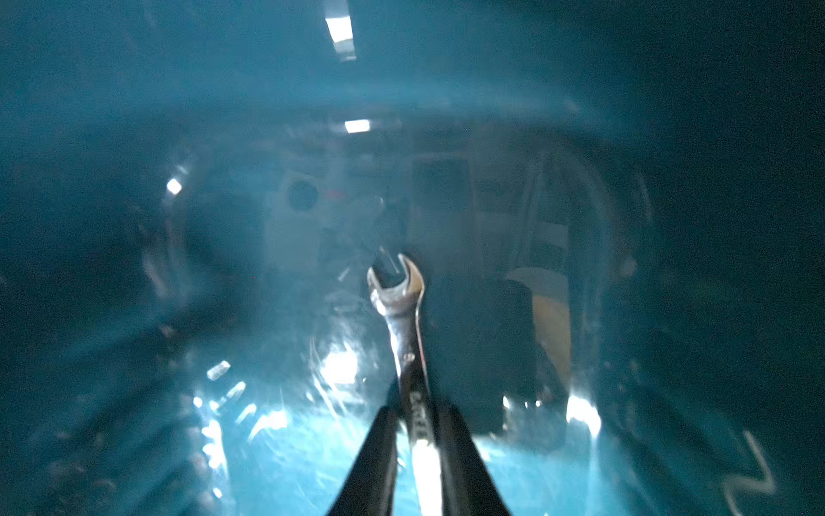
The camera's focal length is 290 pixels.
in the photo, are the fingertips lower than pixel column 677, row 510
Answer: no
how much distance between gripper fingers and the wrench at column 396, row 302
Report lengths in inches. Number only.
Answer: 1.6
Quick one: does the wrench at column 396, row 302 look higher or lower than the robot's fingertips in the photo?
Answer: higher
